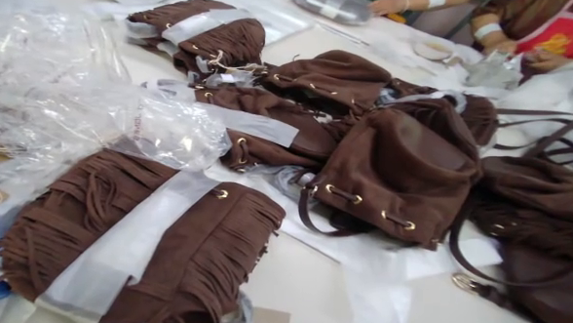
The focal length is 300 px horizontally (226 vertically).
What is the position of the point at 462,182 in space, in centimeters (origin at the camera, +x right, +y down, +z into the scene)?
(26.5, 4.3, 52.4)

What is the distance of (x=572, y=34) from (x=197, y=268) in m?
1.71

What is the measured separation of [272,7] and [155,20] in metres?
0.51

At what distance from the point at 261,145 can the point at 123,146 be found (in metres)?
0.20

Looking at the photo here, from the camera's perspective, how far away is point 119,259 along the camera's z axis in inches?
8.87

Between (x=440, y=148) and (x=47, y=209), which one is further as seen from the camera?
(x=440, y=148)

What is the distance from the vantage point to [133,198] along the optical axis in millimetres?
299

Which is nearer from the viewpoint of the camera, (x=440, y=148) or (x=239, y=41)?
(x=440, y=148)

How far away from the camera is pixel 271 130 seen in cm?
46.6

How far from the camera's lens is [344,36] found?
1004 millimetres

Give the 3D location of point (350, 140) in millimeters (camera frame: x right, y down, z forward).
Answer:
(87, -40, 459)

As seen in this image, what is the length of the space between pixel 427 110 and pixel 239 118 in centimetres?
34.7

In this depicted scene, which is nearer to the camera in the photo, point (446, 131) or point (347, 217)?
point (347, 217)

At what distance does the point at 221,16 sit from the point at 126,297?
676mm

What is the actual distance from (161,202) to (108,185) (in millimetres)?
61

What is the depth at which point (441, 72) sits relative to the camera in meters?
1.00

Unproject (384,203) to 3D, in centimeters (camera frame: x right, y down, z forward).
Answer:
(12.7, 7.5, 43.9)

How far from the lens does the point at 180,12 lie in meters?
0.61

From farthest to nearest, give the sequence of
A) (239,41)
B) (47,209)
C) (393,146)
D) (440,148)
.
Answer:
(239,41) → (440,148) → (393,146) → (47,209)

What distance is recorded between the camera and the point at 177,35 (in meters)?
0.57

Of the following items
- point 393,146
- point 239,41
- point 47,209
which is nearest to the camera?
point 47,209

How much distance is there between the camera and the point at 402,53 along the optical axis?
3.300ft

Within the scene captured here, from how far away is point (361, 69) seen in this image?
0.64m
